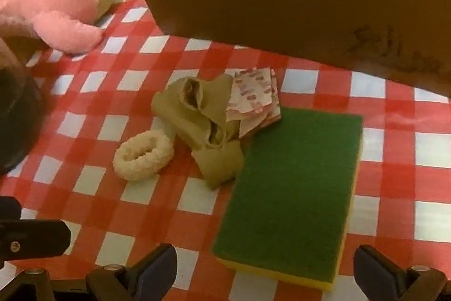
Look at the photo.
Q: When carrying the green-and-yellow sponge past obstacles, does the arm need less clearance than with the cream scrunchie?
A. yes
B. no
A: B. no
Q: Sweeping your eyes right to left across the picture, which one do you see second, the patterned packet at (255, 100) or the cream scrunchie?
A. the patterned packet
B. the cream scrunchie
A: B. the cream scrunchie
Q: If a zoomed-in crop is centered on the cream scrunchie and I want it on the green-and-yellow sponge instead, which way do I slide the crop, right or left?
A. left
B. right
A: B. right
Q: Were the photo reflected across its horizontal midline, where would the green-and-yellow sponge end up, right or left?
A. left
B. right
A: B. right
